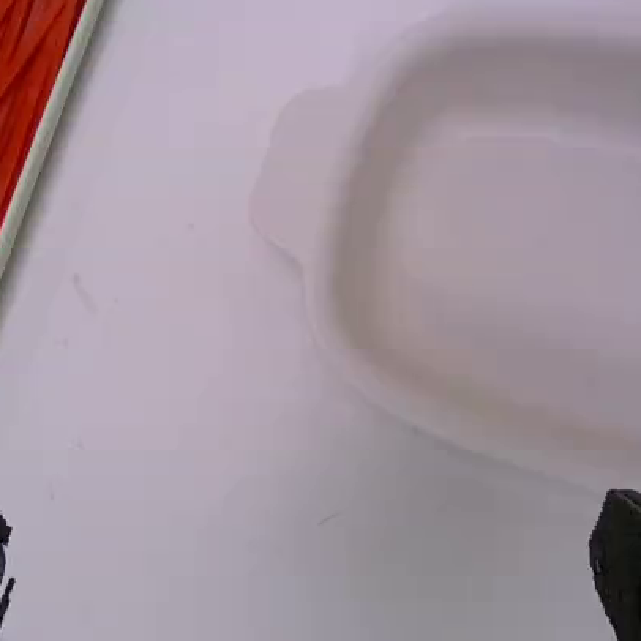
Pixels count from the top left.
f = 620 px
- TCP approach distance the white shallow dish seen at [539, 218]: 15.3cm
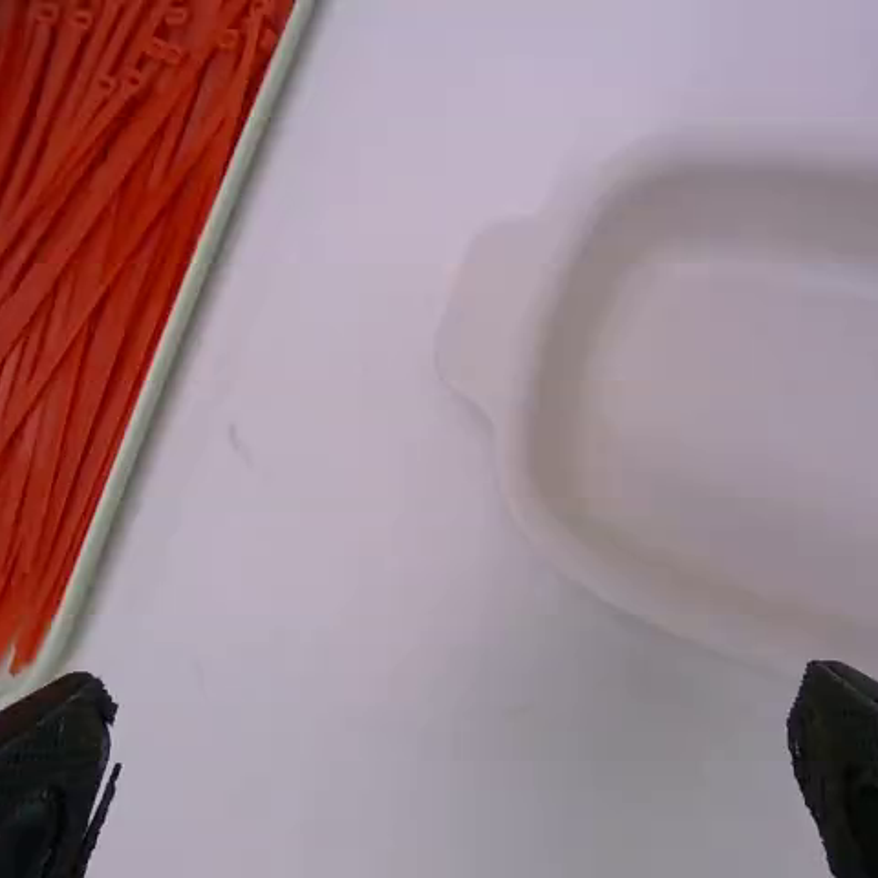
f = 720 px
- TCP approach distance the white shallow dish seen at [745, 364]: 15.1cm
